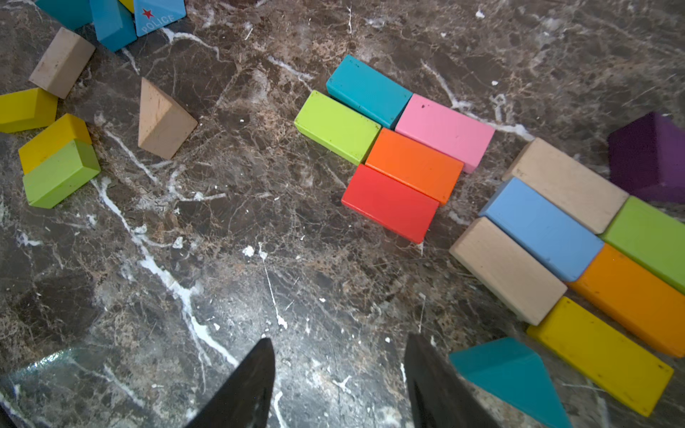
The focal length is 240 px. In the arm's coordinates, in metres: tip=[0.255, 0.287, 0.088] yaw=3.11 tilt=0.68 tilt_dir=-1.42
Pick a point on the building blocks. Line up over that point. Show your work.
Building blocks: at (403, 163)
Where the gripper would land: (358, 312)
Error right in the picture ≈ 0.034 m
Error up in the picture ≈ 0.094 m
Picture right, in the arm's axes = (cos(yaw), sin(yaw)) = (cos(3.11), sin(3.11)) = (-1.000, 0.032)
Picture up, in the arm's axes = (-sin(yaw), cos(yaw)) = (-0.032, -1.000)
Move = error right × picture right + error up × picture up = 0.034 × (-1.000, 0.032) + 0.094 × (-0.032, -1.000) = (-0.037, -0.093) m
Target = tip + move = (0.255, 0.287) + (-0.037, -0.093) = (0.218, 0.194) m
Length of the move = √((-0.037)² + (-0.093)²) = 0.100 m
Lined up to begin with (within 0.02 m)? 0.100 ≥ 0.02, so no
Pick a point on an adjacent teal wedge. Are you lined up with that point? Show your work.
Adjacent teal wedge: at (507, 374)
Where the gripper would land: (358, 312)
Error right in the picture ≈ 0.080 m
Error up in the picture ≈ -0.021 m
Picture right, in the arm's axes = (cos(yaw), sin(yaw)) = (cos(3.11), sin(3.11)) = (-1.000, 0.032)
Picture up, in the arm's axes = (-sin(yaw), cos(yaw)) = (-0.032, -1.000)
Move = error right × picture right + error up × picture up = 0.080 × (-1.000, 0.032) + (-0.021) × (-0.032, -1.000) = (-0.079, 0.024) m
Target = tip + move = (0.255, 0.287) + (-0.079, 0.024) = (0.176, 0.311) m
Length of the move = √((-0.079)² + 0.024²) = 0.083 m
Lined up (within 0.02 m)? 0.083 ≥ 0.02, so no
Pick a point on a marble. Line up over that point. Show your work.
Marble: at (259, 259)
Where the gripper would land: (358, 312)
Error right in the picture ≈ -0.076 m
Error up in the picture ≈ 0.034 m
Picture right, in the arm's axes = (cos(yaw), sin(yaw)) = (cos(3.11), sin(3.11)) = (-1.000, 0.032)
Picture up, in the arm's axes = (-sin(yaw), cos(yaw)) = (-0.032, -1.000)
Move = error right × picture right + error up × picture up = -0.076 × (-1.000, 0.032) + 0.034 × (-0.032, -1.000) = (0.075, -0.036) m
Target = tip + move = (0.255, 0.287) + (0.075, -0.036) = (0.330, 0.251) m
Length of the move = √(0.075² + (-0.036)²) = 0.083 m
Lined up to begin with (within 0.02 m)? 0.083 ≥ 0.02, so no
